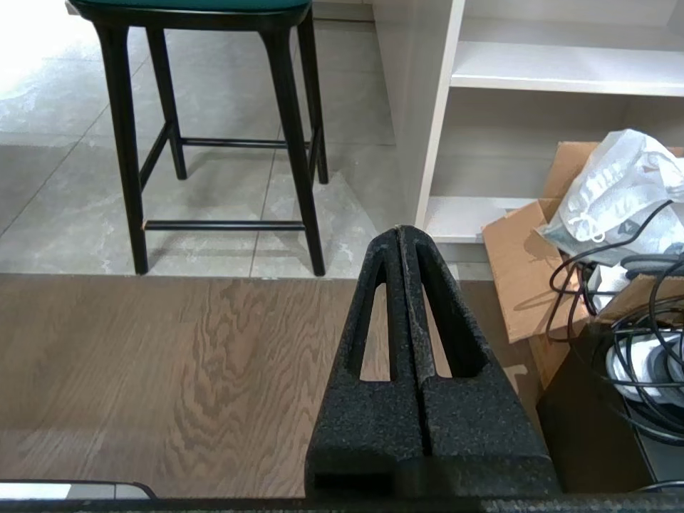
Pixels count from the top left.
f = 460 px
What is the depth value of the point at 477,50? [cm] I'd say 82.2 cm.
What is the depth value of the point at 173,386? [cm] I'd say 84.8 cm.
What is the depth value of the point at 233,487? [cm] I'd say 72.1 cm.
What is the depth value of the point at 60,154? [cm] I'd say 139.2 cm.
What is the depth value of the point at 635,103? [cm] I'd say 108.9 cm.
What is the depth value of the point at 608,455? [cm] I'd say 58.9 cm.
